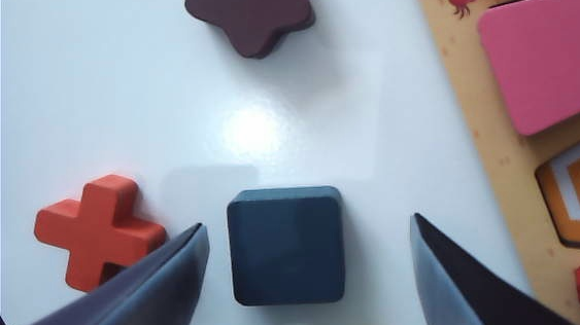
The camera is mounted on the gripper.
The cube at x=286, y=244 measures 33 millimeters across.
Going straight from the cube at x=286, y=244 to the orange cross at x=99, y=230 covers 54 millimeters.
